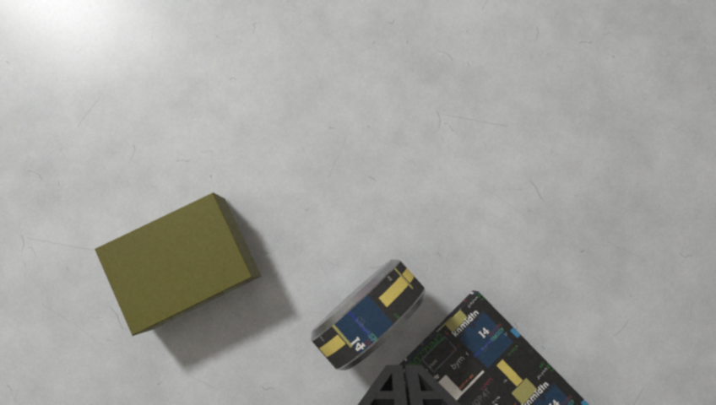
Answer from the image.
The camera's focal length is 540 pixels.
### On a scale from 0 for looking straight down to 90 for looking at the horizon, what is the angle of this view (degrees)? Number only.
7

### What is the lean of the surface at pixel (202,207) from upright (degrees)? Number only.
90

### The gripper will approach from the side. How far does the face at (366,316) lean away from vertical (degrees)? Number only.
88

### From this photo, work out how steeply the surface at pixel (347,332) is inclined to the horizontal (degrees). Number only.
23

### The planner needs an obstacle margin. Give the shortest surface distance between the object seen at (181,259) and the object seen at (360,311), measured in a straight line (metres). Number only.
0.058

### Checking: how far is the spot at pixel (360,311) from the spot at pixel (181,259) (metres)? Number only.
0.142

